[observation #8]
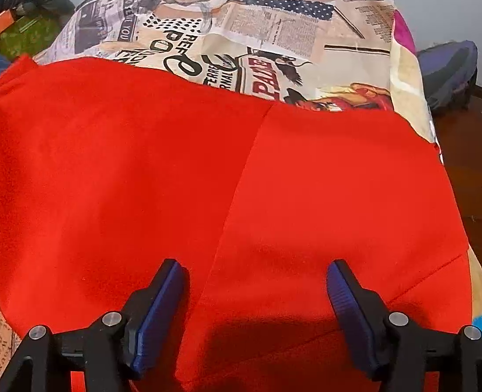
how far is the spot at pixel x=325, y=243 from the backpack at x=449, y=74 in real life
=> 47.2 inches
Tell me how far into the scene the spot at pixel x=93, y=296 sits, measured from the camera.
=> 4.1 inches
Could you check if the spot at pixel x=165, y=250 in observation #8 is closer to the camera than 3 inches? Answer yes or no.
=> No
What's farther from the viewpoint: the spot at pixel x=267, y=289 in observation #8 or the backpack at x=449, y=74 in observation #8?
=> The backpack at x=449, y=74 in observation #8
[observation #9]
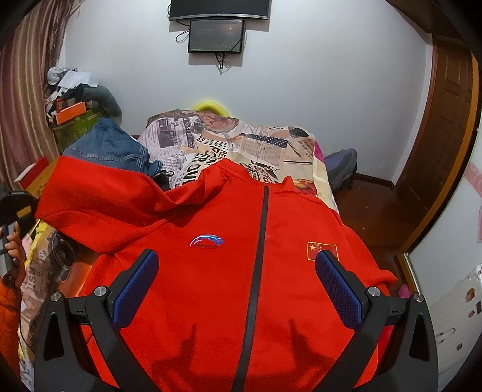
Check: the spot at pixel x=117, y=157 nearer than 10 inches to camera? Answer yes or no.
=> No
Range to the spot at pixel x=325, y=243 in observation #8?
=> 4.6 inches
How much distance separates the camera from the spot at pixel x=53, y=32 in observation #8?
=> 43.9 inches
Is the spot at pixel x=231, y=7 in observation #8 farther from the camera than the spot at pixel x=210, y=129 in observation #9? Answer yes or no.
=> No
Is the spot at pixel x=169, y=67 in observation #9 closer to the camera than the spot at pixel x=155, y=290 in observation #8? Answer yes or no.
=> No
